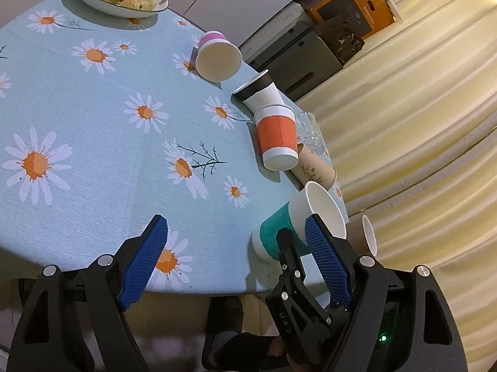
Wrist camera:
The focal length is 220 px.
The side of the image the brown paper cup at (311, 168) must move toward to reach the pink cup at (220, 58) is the left.
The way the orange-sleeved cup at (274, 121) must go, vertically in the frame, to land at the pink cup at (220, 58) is up.
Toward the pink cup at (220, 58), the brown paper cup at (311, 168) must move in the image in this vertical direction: up.
